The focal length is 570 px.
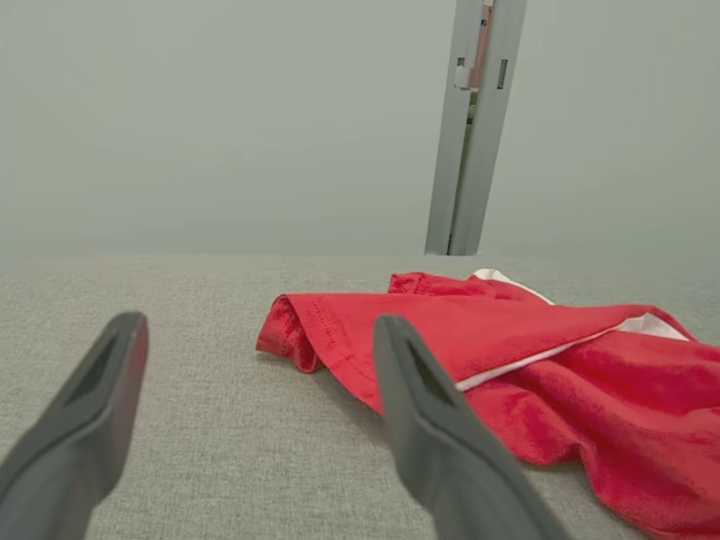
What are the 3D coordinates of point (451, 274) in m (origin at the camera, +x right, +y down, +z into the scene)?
(0.070, 0.004, 0.468)

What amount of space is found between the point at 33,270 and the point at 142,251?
35.8 centimetres

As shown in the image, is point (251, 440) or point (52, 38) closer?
point (251, 440)

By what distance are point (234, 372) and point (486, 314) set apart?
0.476 ft

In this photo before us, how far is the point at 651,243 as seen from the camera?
87.0 cm

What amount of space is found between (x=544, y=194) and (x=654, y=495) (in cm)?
62.3

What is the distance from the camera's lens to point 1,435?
10.34 inches

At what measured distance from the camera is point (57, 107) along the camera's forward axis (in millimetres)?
703

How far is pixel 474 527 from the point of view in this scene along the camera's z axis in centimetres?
7.1

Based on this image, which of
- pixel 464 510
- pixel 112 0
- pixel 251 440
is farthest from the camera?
pixel 112 0

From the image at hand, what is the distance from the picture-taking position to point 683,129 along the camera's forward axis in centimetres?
80.9

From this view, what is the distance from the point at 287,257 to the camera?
1.607 ft

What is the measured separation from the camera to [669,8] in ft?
2.437

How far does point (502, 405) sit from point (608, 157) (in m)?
0.617

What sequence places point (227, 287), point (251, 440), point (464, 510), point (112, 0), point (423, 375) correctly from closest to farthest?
point (464, 510) → point (423, 375) → point (251, 440) → point (227, 287) → point (112, 0)

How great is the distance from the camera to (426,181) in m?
0.803

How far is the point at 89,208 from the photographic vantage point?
766mm

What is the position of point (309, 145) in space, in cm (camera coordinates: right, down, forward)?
(-6.8, -16.7, 76.4)

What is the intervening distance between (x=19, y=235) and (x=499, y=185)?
696 mm

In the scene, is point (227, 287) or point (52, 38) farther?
point (52, 38)

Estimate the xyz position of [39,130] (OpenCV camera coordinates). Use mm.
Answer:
(-434, -195, 711)

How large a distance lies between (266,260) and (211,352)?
0.152 m

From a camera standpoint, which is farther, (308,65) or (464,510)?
(308,65)
